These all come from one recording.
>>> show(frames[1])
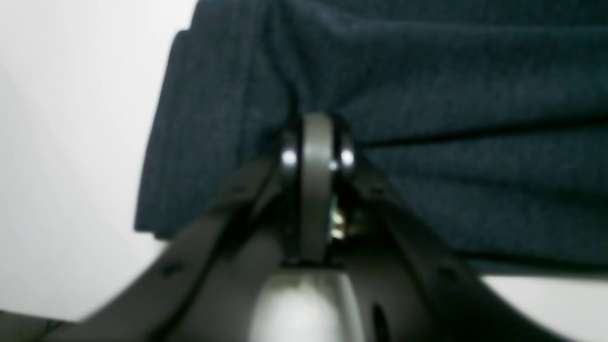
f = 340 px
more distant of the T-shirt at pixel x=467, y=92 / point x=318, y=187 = T-shirt at pixel x=467, y=92
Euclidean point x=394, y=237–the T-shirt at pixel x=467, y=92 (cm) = 8.0
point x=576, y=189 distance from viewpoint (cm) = 11.7
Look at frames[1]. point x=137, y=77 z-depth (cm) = 14.4
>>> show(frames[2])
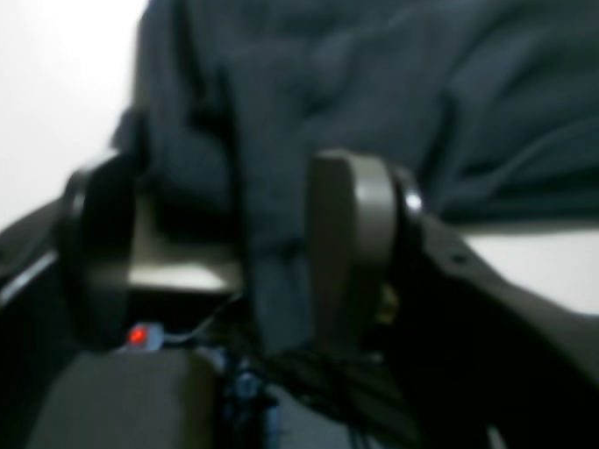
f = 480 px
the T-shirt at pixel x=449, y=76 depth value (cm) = 18.1
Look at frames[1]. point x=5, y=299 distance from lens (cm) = 17.1
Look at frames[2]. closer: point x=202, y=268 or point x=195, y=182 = point x=195, y=182
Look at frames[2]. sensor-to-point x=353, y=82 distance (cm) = 16.4
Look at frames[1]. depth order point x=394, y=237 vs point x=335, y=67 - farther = point x=335, y=67
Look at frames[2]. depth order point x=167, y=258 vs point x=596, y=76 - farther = point x=596, y=76
